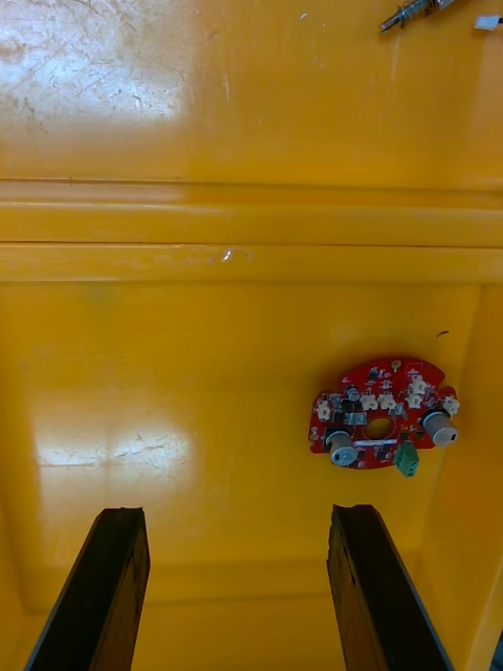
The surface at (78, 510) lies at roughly 28 centimeters from the camera.
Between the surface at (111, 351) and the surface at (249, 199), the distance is 12 centimeters.
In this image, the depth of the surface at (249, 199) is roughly 18 centimeters.
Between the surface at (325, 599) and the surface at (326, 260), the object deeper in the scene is the surface at (325, 599).
